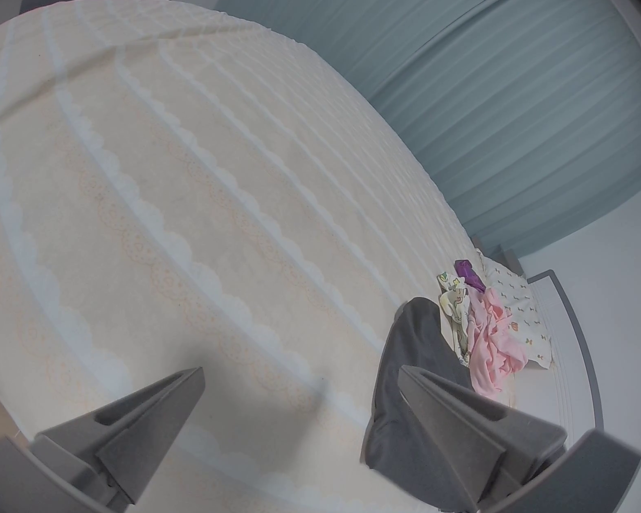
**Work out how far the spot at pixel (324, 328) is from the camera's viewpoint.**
around 172 mm

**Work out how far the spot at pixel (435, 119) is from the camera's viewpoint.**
around 1165 mm

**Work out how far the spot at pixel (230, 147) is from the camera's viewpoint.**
around 189 mm

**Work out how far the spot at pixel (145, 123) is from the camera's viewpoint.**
around 132 mm

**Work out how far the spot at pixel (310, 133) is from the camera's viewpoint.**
around 317 mm

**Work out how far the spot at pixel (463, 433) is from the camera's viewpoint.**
around 47 mm

